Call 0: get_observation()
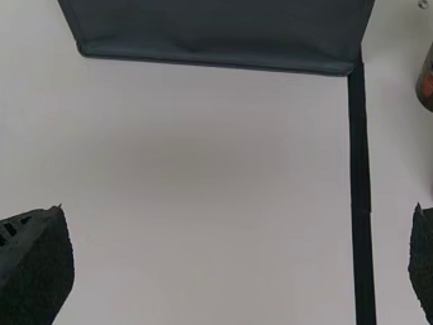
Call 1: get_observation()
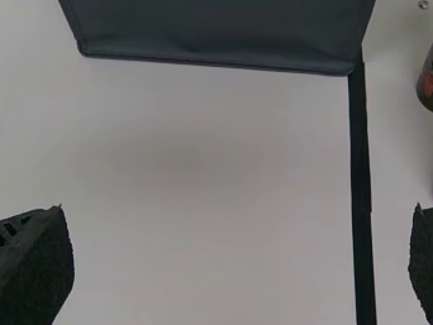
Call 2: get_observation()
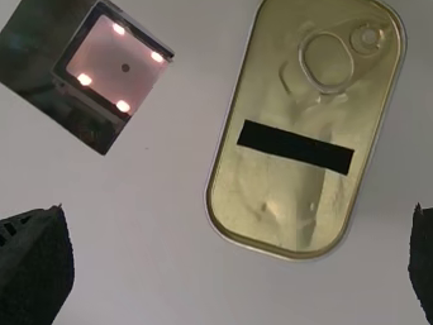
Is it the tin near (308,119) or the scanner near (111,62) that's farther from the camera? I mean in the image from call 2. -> That's the scanner.
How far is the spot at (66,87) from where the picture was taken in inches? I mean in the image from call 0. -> Its depth is about 21.1in.
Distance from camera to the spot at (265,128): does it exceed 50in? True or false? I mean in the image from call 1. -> False
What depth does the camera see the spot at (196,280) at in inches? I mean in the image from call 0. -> I'd estimate 17.2in.
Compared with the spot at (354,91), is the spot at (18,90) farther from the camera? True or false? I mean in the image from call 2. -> True
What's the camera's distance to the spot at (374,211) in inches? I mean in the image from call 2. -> I'd estimate 8.9in.
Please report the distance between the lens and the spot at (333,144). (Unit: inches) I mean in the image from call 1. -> Close to 19.4in.
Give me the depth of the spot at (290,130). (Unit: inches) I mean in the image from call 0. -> The camera is 19.8in from the spot at (290,130).
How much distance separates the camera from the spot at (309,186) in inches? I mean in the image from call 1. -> Approximately 18.6in.
